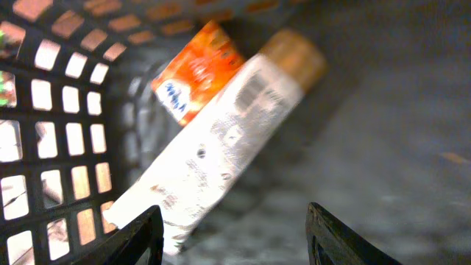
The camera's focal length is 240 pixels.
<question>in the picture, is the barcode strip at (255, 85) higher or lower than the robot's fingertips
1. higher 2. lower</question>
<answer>1</answer>
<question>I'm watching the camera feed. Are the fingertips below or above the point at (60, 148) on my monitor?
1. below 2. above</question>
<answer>1</answer>
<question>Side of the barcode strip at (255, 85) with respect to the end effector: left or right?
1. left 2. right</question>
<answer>2</answer>
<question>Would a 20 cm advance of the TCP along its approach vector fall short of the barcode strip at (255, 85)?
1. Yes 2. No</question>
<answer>2</answer>
